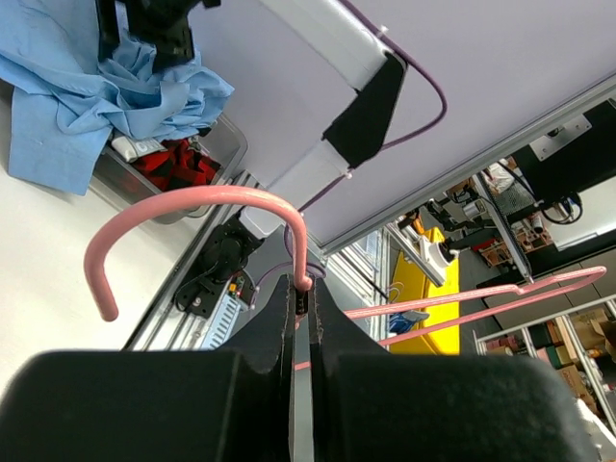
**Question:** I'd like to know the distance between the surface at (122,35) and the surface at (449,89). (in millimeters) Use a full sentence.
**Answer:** The segment joining the surface at (122,35) and the surface at (449,89) has a length of 566 millimeters.

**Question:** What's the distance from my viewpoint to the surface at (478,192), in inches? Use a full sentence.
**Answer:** Looking through the camera, the surface at (478,192) is about 38.8 inches away.

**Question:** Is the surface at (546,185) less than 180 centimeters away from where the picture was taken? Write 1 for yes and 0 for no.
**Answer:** 1

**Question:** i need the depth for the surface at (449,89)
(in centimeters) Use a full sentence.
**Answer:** The distance between the lens and the surface at (449,89) is 71.5 centimeters.

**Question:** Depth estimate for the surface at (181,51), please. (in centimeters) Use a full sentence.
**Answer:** The estimated depth of the surface at (181,51) from the camera is 52.5 centimeters.

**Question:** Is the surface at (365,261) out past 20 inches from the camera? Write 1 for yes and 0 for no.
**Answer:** 1

